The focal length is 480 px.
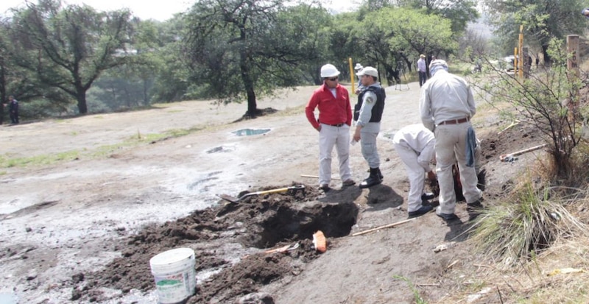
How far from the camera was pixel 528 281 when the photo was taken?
134 inches

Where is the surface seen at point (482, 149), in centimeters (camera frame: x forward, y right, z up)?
(753, 293, 3)

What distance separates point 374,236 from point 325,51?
57.9 feet

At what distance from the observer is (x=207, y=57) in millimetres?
19859

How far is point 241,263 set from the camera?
5.33 metres

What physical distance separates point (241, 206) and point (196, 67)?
1415 centimetres

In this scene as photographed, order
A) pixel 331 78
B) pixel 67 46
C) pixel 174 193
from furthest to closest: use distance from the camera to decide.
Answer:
pixel 67 46 > pixel 174 193 > pixel 331 78

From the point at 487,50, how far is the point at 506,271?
9.28 feet

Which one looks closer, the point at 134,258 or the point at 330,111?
the point at 134,258

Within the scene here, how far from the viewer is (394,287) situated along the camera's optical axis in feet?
13.4

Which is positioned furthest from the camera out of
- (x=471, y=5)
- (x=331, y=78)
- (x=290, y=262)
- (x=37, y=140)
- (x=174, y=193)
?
(x=471, y=5)

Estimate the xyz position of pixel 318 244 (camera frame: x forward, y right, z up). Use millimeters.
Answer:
(5574, 276, -1060)

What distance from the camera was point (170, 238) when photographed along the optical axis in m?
6.30

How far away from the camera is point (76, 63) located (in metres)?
34.2

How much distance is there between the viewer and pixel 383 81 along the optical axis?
45438 mm

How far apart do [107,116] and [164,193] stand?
908 inches

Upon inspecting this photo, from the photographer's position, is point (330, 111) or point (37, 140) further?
point (37, 140)

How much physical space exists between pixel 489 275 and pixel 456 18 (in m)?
48.8

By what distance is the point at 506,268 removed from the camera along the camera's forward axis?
3.79 m

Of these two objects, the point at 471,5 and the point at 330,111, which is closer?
the point at 330,111

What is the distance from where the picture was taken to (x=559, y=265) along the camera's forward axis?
352 centimetres

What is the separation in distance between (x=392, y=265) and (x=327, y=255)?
98 cm

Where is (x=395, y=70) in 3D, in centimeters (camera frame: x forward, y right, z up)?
(3684, 771, 622)
